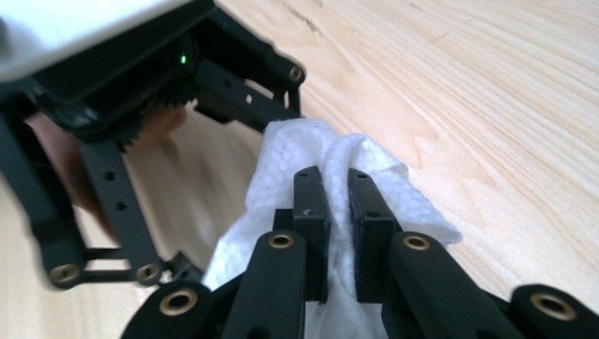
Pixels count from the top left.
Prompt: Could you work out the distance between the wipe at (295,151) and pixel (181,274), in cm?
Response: roughly 6.2 cm

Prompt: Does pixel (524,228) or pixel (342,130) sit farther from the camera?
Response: pixel (342,130)

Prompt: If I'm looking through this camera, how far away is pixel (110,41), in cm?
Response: roughly 8.4 cm

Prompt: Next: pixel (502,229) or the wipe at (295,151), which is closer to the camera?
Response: the wipe at (295,151)

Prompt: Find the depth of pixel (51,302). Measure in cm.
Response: roughly 14.7 cm

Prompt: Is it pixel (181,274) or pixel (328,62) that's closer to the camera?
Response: pixel (181,274)

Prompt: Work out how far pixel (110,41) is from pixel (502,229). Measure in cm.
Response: roughly 17.0 cm

